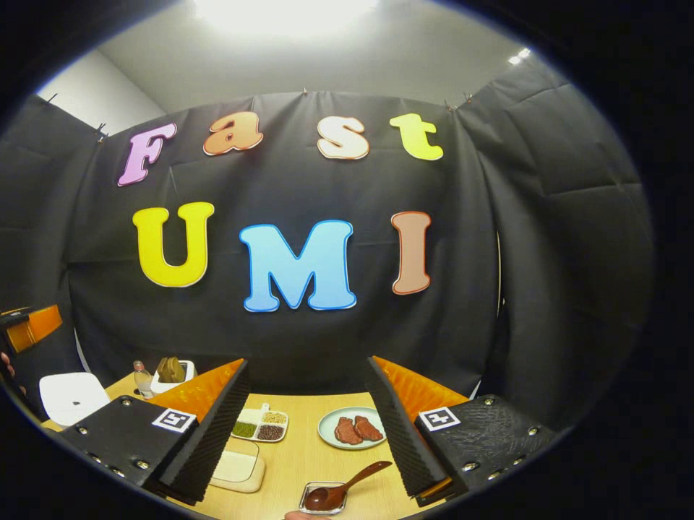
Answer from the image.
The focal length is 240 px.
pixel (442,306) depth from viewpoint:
76.5 centimeters.
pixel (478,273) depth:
76.6 centimeters.
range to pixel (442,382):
74.2 centimeters.
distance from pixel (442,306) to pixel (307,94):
108.8 centimeters.
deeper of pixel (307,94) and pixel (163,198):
Pixel (307,94).
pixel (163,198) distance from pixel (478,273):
116.5 centimeters.
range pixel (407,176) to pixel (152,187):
92.6 centimeters.
